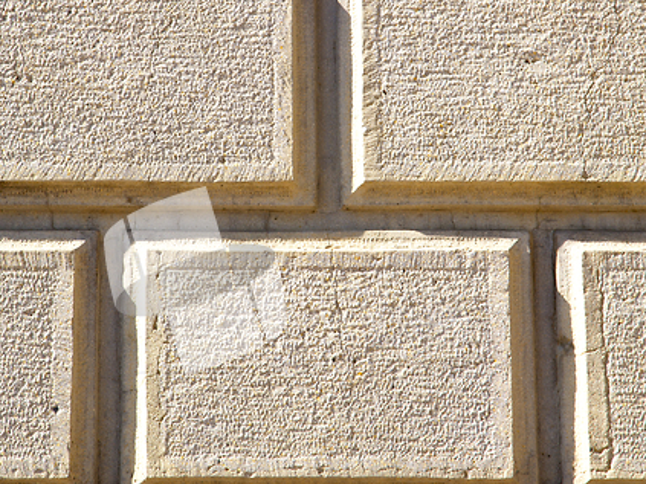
How far does the camera sit from the rectangular stone block near [330, 370]? Answer: About 4.9 feet.
